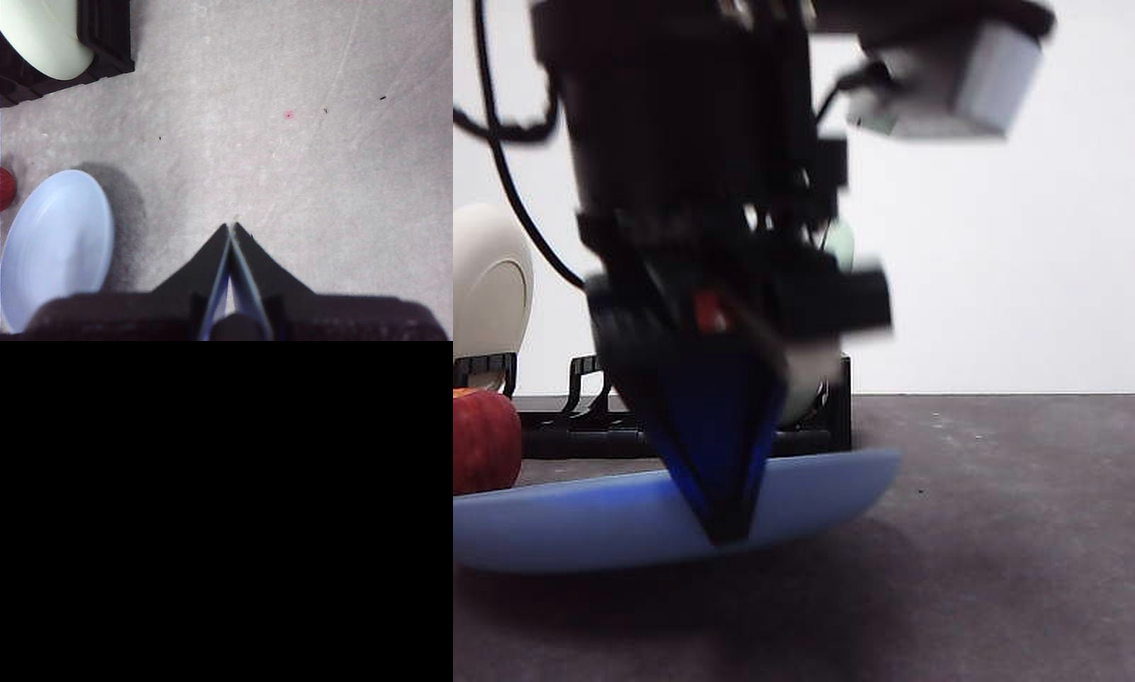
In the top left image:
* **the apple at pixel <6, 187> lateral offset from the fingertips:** left 12.3 inches
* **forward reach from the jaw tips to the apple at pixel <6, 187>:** 11.5 inches
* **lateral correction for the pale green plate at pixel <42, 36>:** left 7.1 inches
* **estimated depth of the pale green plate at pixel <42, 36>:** 12.1 inches
